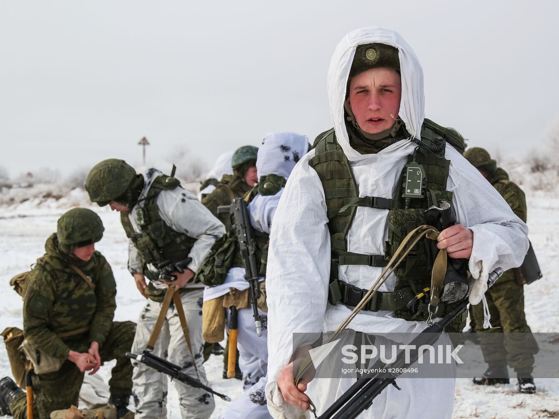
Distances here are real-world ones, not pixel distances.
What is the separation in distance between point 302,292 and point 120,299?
7.22 m

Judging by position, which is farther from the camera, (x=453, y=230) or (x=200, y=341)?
(x=200, y=341)

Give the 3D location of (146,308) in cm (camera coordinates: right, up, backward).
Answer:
(-105, -78, -448)

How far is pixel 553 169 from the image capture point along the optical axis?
83.9 feet

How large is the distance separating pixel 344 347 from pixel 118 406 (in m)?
3.16

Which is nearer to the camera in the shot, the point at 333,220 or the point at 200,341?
the point at 333,220

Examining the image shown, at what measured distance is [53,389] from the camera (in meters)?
4.33

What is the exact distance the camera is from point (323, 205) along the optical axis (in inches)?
82.5

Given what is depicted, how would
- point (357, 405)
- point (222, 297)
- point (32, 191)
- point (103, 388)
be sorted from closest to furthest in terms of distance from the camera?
1. point (357, 405)
2. point (222, 297)
3. point (103, 388)
4. point (32, 191)

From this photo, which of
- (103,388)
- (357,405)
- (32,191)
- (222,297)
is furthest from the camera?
(32,191)

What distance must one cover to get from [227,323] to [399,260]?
2208 mm

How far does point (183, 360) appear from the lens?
13.8 feet

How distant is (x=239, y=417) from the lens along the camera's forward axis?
3056 millimetres

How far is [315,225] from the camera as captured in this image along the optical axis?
207 centimetres

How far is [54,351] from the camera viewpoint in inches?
164

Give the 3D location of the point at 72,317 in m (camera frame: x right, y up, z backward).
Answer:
(-1.62, -0.85, -4.44)

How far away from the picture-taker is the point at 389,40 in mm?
1957

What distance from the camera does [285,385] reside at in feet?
6.12

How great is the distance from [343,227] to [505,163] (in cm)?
2992

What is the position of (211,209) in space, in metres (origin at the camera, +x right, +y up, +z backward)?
(-0.76, 0.00, -6.35)

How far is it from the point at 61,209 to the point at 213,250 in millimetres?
25511

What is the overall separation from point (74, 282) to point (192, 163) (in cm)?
4991

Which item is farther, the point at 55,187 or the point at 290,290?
the point at 55,187
